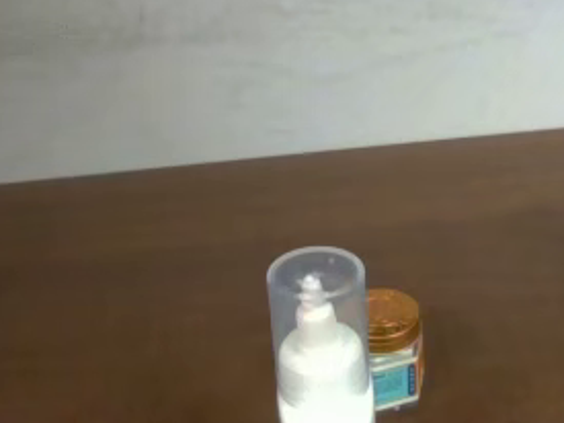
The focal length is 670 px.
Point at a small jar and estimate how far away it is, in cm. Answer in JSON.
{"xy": [392, 309], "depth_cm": 31.7}
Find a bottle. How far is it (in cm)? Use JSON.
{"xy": [316, 276], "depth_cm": 19.2}
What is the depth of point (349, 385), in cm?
19.4
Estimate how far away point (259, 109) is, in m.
0.613
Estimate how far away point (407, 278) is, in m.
0.438
